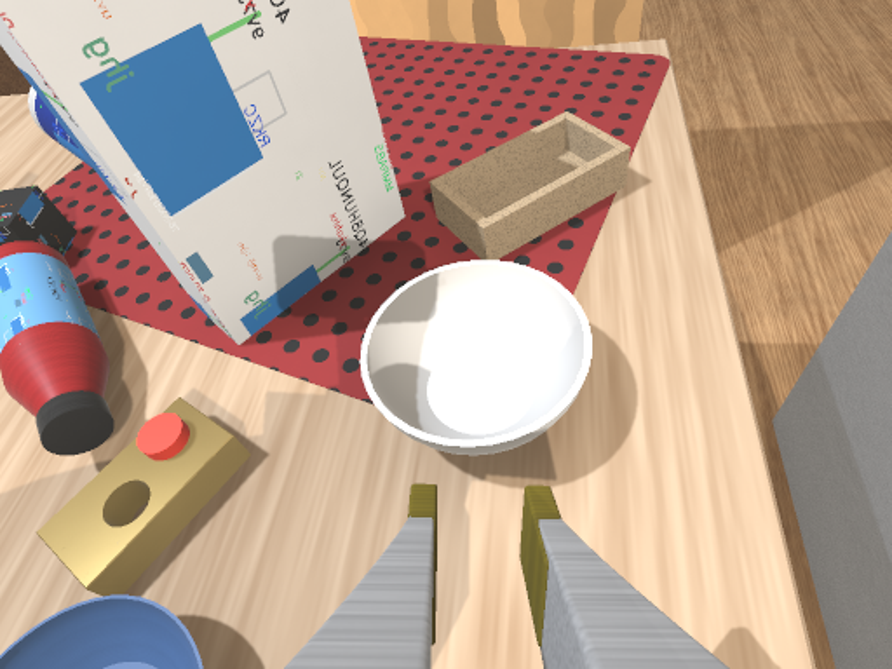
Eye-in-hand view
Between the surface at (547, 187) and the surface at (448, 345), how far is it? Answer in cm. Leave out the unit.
11

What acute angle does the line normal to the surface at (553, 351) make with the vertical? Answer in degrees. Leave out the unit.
52

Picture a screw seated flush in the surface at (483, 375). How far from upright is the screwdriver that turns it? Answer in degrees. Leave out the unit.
0

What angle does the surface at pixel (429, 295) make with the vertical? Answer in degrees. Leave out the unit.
17

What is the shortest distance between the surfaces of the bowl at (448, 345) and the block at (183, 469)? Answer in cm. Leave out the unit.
7

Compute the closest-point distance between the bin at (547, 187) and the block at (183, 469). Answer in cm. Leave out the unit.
17

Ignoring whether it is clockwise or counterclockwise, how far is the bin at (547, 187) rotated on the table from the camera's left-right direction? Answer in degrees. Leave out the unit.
33

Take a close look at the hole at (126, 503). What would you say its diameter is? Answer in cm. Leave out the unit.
2

